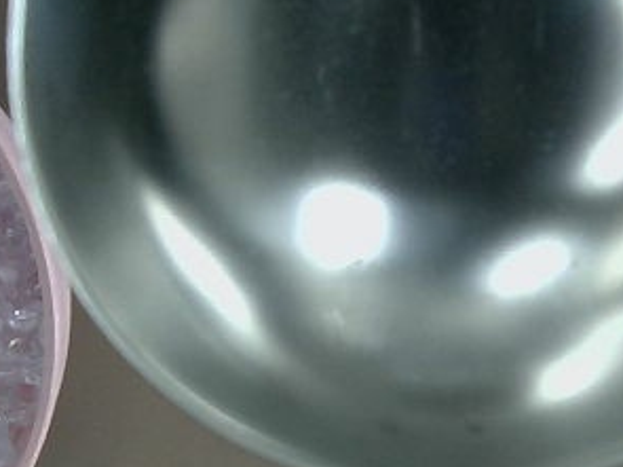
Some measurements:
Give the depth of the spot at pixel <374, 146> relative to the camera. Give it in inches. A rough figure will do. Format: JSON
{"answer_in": 6}
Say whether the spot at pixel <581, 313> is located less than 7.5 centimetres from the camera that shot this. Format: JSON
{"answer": false}
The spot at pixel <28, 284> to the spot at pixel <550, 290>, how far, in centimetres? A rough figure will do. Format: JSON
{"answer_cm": 20}
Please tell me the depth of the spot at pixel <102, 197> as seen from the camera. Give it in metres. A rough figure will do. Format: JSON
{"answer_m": 0.13}
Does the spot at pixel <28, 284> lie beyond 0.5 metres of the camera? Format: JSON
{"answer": false}
